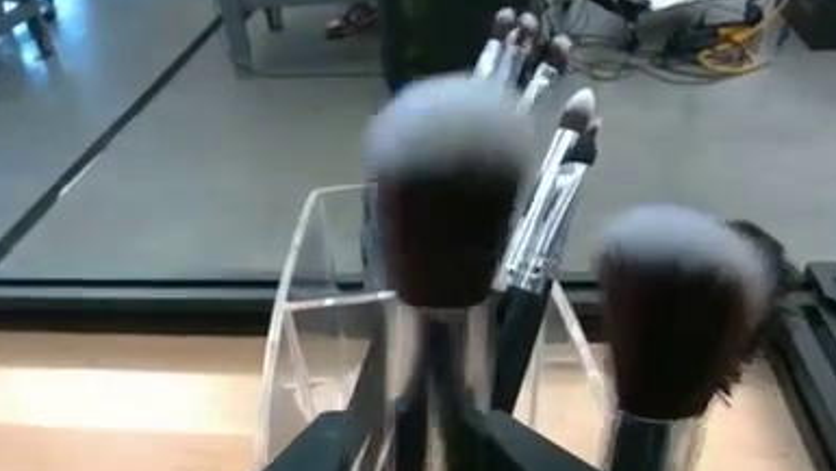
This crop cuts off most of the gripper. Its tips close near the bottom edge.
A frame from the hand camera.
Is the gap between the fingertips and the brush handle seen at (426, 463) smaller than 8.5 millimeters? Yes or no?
No.

